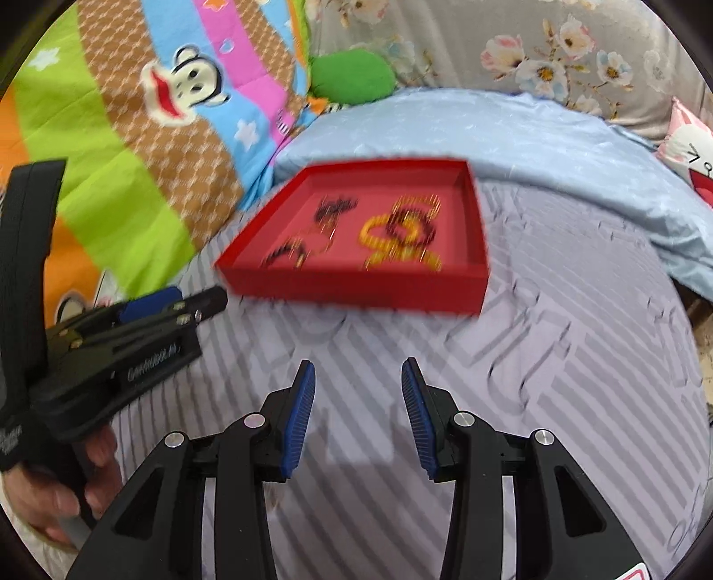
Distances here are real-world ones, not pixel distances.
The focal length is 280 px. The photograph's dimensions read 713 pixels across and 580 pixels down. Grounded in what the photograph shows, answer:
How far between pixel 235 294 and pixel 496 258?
268 millimetres

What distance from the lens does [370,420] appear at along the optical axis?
0.169 metres

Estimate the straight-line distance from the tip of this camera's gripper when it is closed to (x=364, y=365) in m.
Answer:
0.069

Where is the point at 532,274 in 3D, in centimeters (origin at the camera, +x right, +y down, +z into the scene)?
(16.6, -2.5, 22.4)

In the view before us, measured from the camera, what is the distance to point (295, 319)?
0.237 metres

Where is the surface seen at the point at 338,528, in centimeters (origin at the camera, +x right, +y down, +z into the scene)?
(-1.1, 13.5, 12.2)

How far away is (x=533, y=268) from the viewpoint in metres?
0.228

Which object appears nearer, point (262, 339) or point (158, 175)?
point (262, 339)

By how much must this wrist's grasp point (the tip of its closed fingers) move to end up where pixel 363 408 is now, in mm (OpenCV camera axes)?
(3, 35, 46)

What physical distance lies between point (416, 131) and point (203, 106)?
1.366 feet

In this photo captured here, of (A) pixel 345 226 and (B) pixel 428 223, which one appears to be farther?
(A) pixel 345 226

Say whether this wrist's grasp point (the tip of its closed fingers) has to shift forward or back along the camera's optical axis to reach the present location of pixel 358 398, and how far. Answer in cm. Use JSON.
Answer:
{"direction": "forward", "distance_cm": 5.2}

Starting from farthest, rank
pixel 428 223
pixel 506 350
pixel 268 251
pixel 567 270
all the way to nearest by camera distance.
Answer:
1. pixel 268 251
2. pixel 428 223
3. pixel 567 270
4. pixel 506 350

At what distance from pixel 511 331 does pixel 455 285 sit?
64mm

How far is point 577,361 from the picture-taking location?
0.158 metres

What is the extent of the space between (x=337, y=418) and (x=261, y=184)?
0.466 metres

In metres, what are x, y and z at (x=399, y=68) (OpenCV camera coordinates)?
(0.172, -0.940, 0.822)

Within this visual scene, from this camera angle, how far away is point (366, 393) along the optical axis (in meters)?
0.182

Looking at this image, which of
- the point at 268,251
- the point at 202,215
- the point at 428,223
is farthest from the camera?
the point at 202,215

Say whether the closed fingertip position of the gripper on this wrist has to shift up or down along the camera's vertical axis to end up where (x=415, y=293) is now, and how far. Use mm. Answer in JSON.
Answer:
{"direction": "up", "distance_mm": 42}

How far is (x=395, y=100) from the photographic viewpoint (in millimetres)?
790

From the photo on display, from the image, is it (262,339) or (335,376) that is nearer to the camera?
(335,376)

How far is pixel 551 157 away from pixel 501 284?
1.097ft

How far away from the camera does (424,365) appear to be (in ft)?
0.617

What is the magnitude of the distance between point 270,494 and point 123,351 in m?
0.130

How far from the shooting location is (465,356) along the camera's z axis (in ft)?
0.611

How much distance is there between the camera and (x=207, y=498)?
13.7 cm
